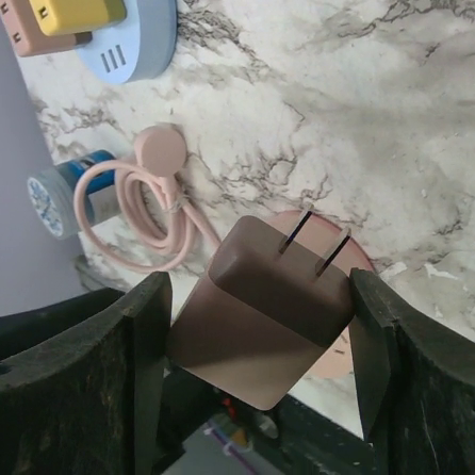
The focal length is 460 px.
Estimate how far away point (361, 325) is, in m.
0.12
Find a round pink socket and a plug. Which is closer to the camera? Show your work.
Round pink socket: at (160, 145), depth ≈ 33.3 cm
Plug: at (266, 312), depth ≈ 12.6 cm
Depths: 12.6 < 33.3
Closer to the camera: plug
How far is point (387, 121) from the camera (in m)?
0.22
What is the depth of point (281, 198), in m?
0.30
